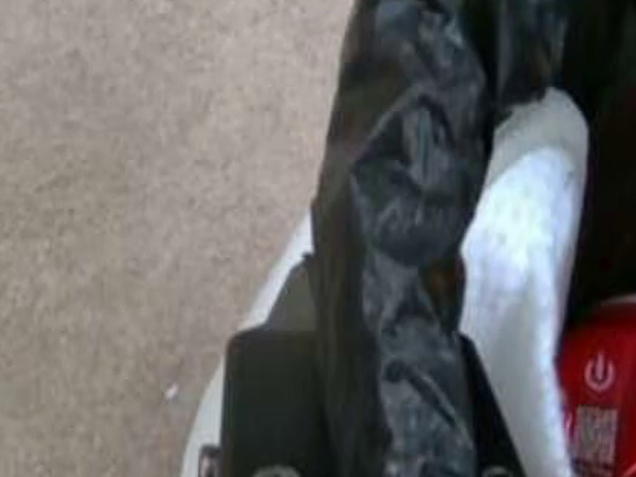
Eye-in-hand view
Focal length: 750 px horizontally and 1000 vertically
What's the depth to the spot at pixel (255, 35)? The estimated depth of the spot at pixel (255, 35) from the camera is 20.7 inches.
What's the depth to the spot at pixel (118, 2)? The estimated depth of the spot at pixel (118, 2) from the camera is 19.1 inches.
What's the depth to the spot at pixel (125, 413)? The estimated depth of the spot at pixel (125, 413) from the camera is 15.3 inches.
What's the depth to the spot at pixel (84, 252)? The estimated depth of the spot at pixel (84, 252) from the camera is 16.2 inches.
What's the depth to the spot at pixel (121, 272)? The estimated depth of the spot at pixel (121, 272) from the camera is 16.4 inches.
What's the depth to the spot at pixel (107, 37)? The estimated depth of the spot at pixel (107, 37) from the camera is 18.5 inches.
